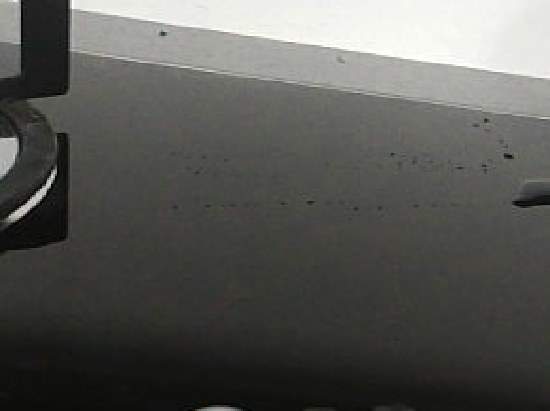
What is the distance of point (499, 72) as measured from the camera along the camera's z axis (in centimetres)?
55.2

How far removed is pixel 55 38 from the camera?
15.01 inches

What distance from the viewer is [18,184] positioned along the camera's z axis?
12.66 inches

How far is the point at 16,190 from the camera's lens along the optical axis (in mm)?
319

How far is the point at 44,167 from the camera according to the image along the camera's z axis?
0.337 metres

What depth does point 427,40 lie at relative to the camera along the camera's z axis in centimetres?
55.1

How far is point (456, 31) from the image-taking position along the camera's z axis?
54.7 centimetres
